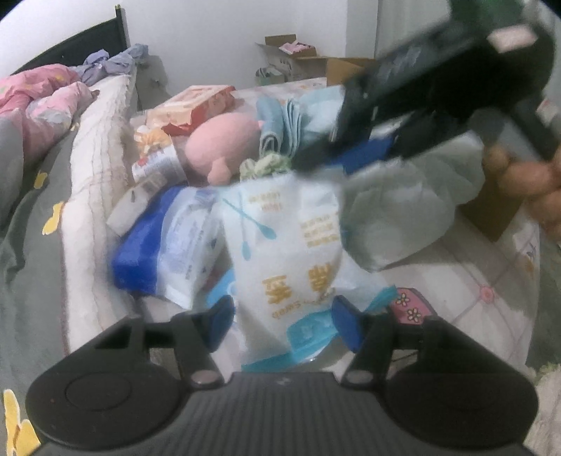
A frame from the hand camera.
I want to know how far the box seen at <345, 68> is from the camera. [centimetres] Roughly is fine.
35
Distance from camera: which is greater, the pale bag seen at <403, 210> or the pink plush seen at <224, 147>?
pink plush
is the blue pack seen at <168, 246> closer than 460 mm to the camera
Yes.
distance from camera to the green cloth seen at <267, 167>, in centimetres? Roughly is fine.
23
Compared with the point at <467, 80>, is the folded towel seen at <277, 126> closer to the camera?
No.
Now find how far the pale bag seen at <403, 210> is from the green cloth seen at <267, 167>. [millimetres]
127
